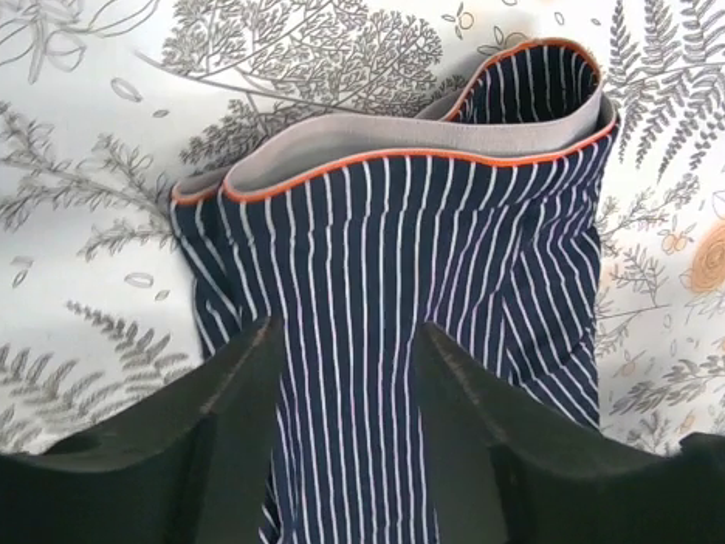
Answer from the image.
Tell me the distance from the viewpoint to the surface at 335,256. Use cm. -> about 20.1 cm
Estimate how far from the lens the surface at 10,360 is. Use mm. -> about 185 mm
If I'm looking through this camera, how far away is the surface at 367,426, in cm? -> about 25.5 cm
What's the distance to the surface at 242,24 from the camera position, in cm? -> about 17.3 cm
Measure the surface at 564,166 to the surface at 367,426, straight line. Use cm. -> about 13.2 cm
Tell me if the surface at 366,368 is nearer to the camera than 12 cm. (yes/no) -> no
